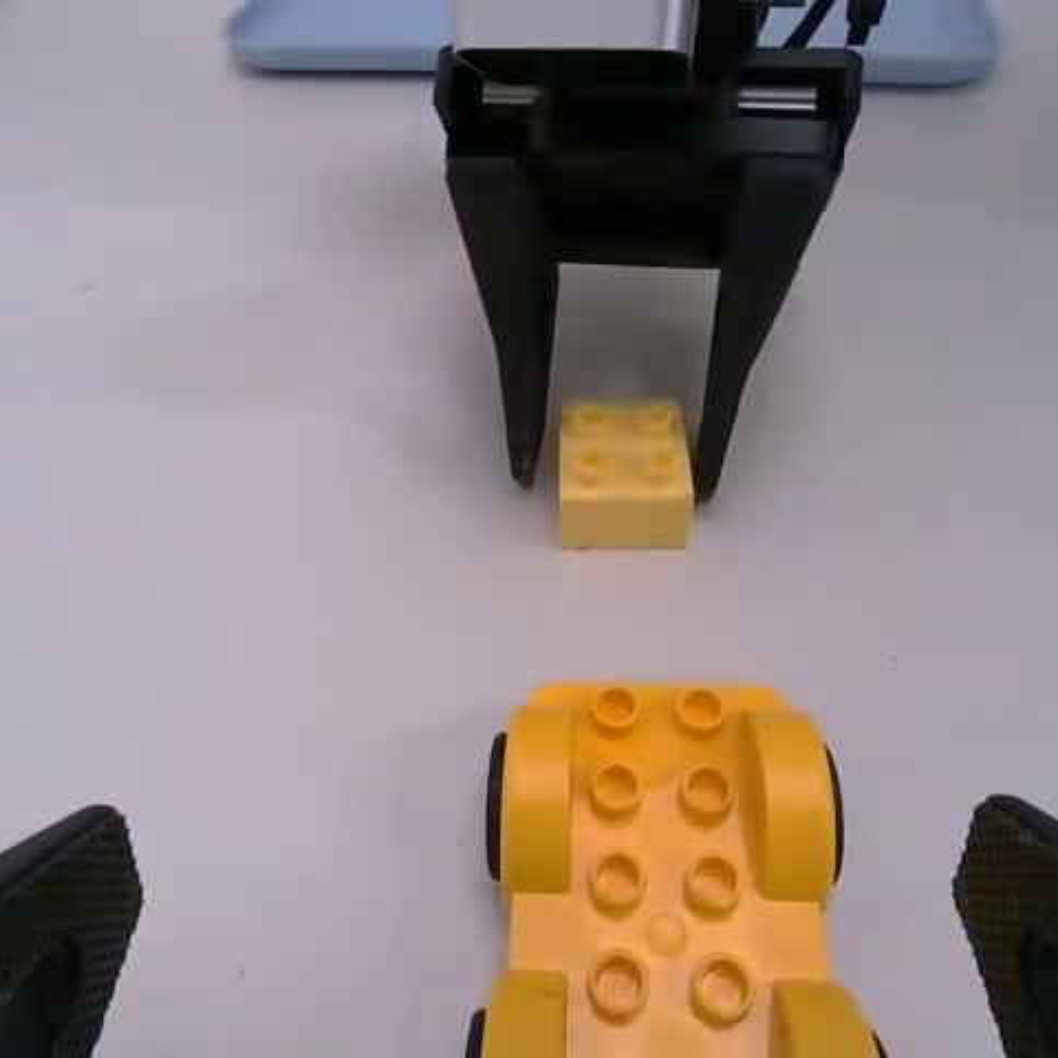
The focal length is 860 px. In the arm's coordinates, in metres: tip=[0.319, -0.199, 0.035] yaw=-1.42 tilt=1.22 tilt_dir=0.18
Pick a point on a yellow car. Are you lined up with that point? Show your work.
Yellow car: at (666, 832)
Going straight down, the gripper lands at: (578, 983)
Error right in the image ≈ 0.016 m
Error up in the image ≈ 0.025 m
Image right, in the arm's axes = (cos(yaw), sin(yaw)) = (cos(-1.42), sin(-1.42)) = (0.150, -0.989)
Image up, in the arm's axes = (-sin(yaw), cos(yaw)) = (0.989, 0.150)
Move = error right × image right + error up × image up = 0.016 × (0.150, -0.989) + 0.025 × (0.989, 0.150) = (0.027, -0.012) m
Goal = tip + move = (0.319, -0.199) + (0.027, -0.012) = (0.346, -0.211) m
Length of the move = √(0.027² + (-0.012)²) = 0.030 m
Lined up (within 0.02 m)? 0.030 ≥ 0.02, so no
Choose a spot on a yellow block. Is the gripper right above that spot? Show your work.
Yellow block: at (627, 479)
Going straight down, the gripper lands at: (578, 983)
Error right in the image ≈ 0.015 m
Error up in the image ≈ 0.113 m
Image right, in the arm's axes = (cos(yaw), sin(yaw)) = (cos(-1.42), sin(-1.42)) = (0.150, -0.989)
Image up, in the arm's axes = (-sin(yaw), cos(yaw)) = (0.989, 0.150)
Move = error right × image right + error up × image up = 0.015 × (0.150, -0.989) + 0.113 × (0.989, 0.150) = (0.114, 0.002) m
Goal = tip + move = (0.319, -0.199) + (0.114, 0.002) = (0.433, -0.197) m
Length of the move = √(0.114² + 0.002²) = 0.114 m
Lined up (within 0.02 m)? 0.114 ≥ 0.02, so no
